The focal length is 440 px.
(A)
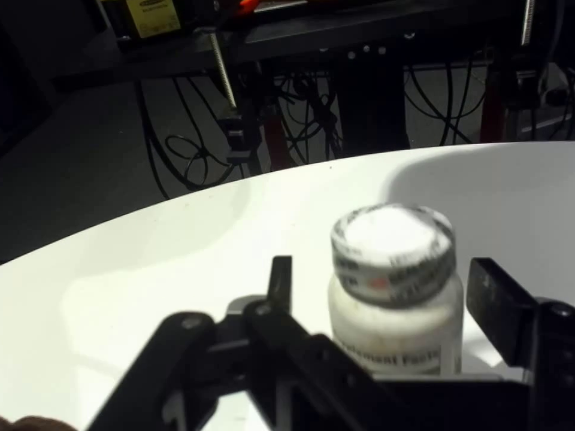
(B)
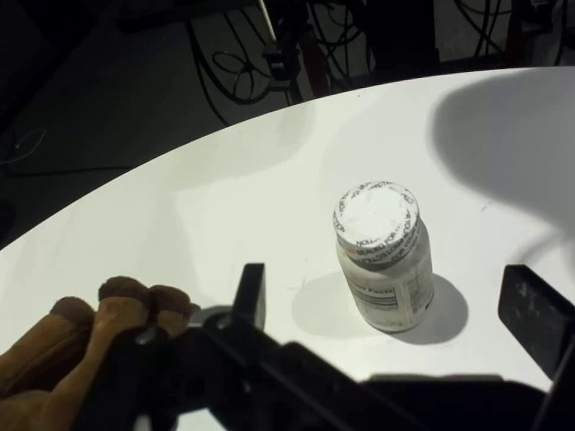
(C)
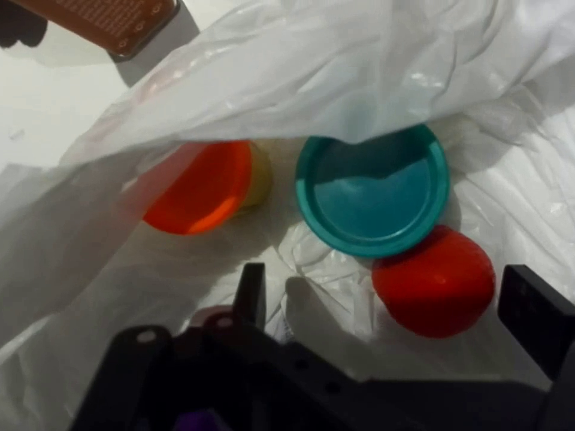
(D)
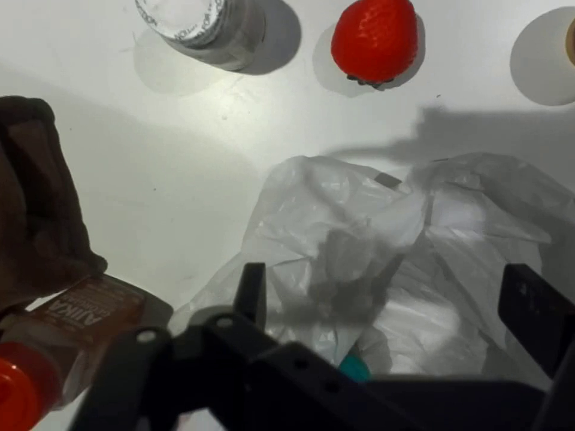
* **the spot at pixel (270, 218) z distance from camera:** 25.3 cm
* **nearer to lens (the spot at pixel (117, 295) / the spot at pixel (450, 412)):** the spot at pixel (450, 412)
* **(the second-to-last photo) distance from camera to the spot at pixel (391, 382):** 9.5 cm
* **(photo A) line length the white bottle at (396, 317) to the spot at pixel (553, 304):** 4.8 cm
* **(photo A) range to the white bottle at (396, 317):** 11.2 cm
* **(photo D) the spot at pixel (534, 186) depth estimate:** 22.1 cm
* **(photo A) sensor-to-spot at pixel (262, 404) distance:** 11.5 cm
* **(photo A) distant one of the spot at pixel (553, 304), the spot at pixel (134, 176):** the spot at pixel (134, 176)
